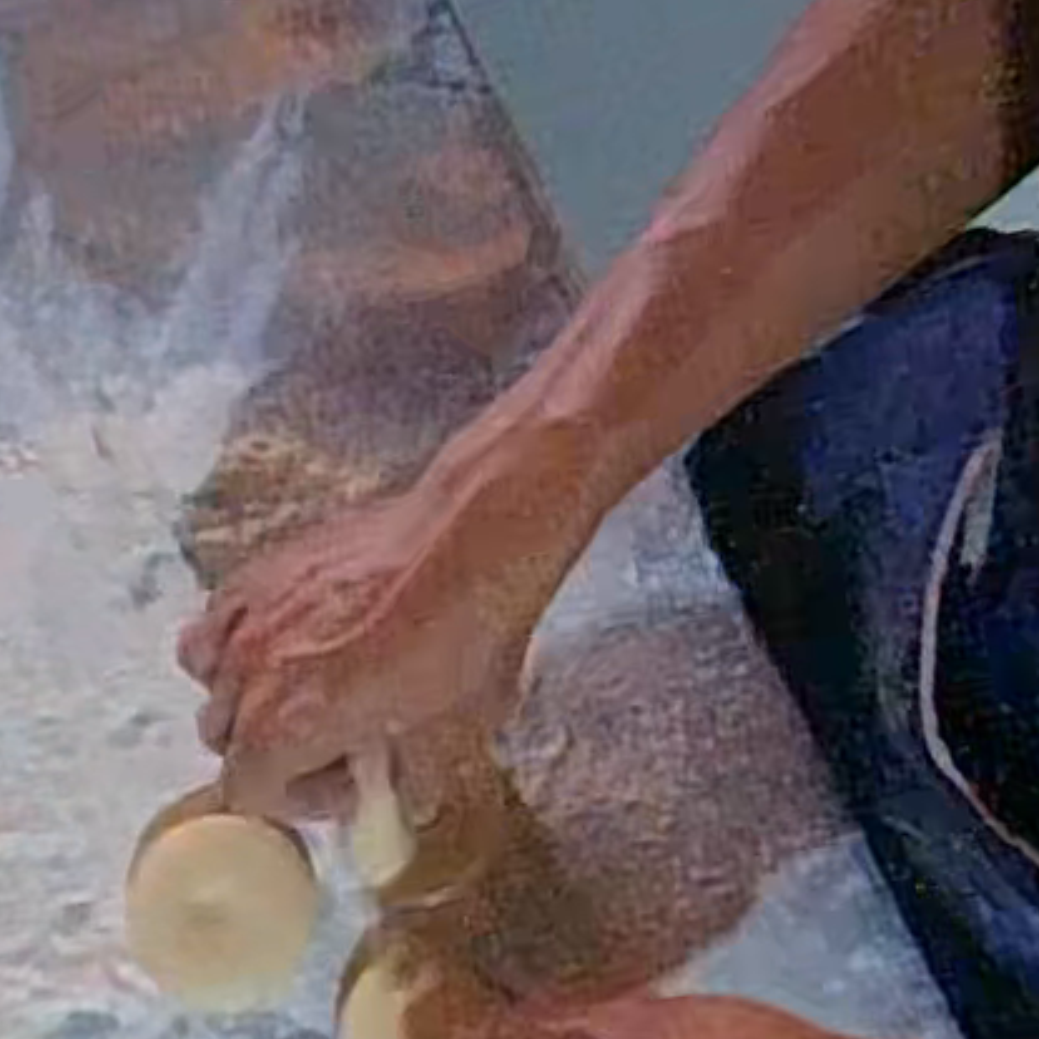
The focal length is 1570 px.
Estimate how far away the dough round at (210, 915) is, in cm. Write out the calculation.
Edges: (206, 791), (206, 1014)
Actual span ≈ 7.3 cm
Apparent span = 1014 − 791 = 223 px
Distance from the camera = focal length × actual span / apparent span = 1570 × 7.3 / 223 = 51.4 cm
